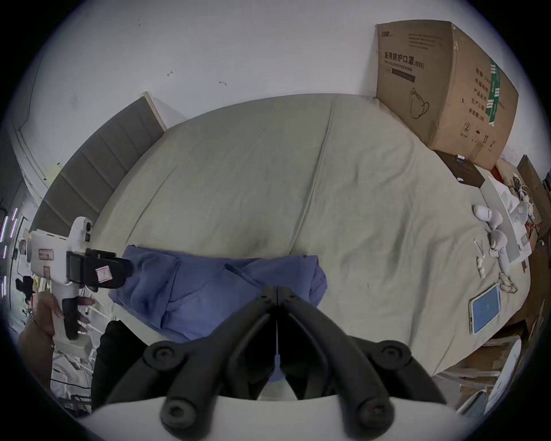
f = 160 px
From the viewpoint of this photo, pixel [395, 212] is 26.3 centimetres away.
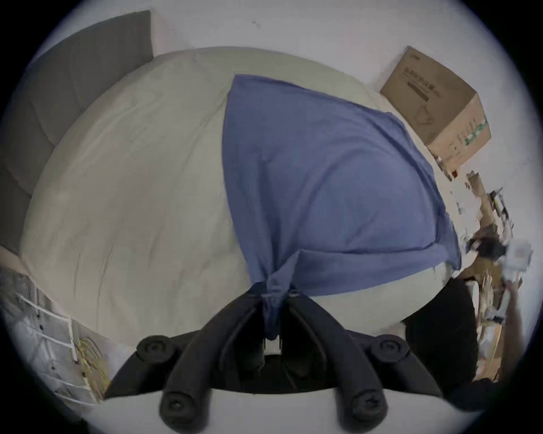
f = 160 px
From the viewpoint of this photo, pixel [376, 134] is 32.2 centimetres away.
